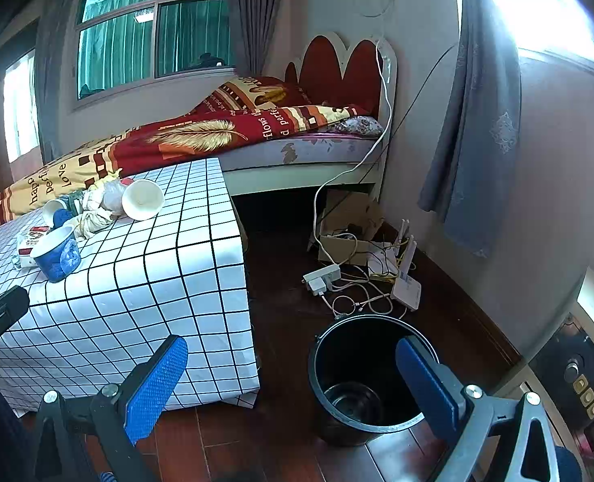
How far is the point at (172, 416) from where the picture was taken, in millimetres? approximately 440 mm
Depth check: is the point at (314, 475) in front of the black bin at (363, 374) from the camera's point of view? yes
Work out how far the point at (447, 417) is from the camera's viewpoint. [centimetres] approximately 6 cm
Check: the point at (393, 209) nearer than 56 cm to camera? no
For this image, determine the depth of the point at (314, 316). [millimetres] approximately 757 mm
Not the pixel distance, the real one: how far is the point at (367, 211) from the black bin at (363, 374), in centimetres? approximately 77 cm
